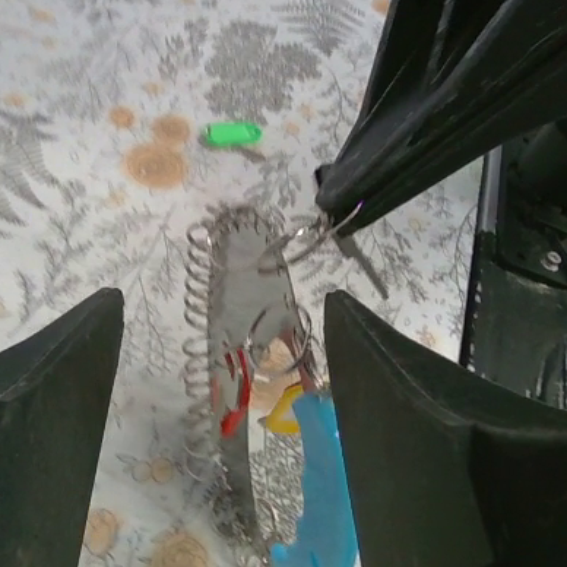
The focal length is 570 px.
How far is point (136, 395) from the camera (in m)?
0.299
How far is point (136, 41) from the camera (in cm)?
49.5
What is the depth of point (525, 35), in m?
0.115
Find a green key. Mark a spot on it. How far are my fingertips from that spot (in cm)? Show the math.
Where the fingertips would meet: at (220, 300), depth ≈ 14.9 cm
Green key: at (222, 133), depth ≈ 43.4 cm
Forward = object depth - fingertip depth = 43.4 - 14.9 = 28.5 cm
Right of the fingertips ≈ -0.5 cm
Down from the fingertips ≈ -9.1 cm
Distance = sqrt(forward^2 + right^2 + down^2) = sqrt(28.5^2 + (-0.5)^2 + (-9.1)^2) = 29.9 cm
